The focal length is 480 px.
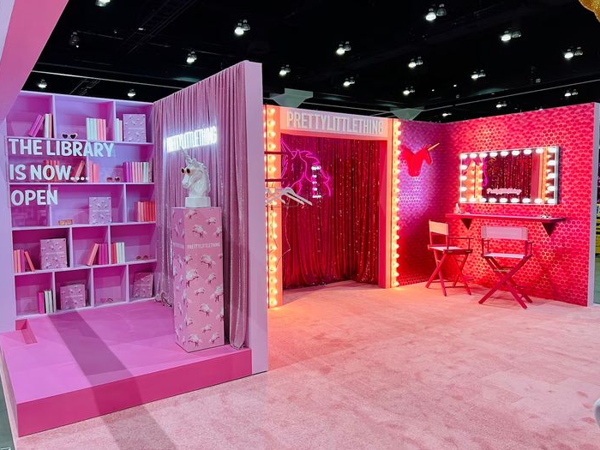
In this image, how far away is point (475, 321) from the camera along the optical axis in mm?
5383

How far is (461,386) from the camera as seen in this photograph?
12.0 ft

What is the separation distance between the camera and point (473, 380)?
3.77 meters

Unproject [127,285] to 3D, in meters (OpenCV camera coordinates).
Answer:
(-2.06, 0.71, 5.71)

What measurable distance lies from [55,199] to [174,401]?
2901mm

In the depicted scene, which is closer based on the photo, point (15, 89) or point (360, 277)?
point (15, 89)

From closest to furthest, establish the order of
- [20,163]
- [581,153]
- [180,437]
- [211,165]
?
1. [180,437]
2. [211,165]
3. [20,163]
4. [581,153]

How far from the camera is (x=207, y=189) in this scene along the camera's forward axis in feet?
13.4

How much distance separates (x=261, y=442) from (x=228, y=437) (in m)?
0.22

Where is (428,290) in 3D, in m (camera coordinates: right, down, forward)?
(1.87, 0.95, 7.01)

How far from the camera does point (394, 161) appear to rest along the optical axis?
23.1 ft

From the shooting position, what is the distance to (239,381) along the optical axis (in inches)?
150

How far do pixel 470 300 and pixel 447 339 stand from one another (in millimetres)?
1813

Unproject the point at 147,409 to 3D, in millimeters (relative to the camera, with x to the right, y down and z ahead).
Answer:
(-1072, 1290, 3362)

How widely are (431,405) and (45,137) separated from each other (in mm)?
4602

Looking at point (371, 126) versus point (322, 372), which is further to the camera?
point (371, 126)

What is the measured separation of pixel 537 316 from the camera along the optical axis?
18.3 ft

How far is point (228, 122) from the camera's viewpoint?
404 centimetres

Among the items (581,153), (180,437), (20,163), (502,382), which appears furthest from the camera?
(581,153)

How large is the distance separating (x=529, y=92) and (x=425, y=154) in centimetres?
490

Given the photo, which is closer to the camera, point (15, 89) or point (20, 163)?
point (15, 89)

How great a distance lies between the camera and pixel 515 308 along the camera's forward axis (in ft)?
19.6

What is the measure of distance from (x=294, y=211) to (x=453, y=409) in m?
4.14
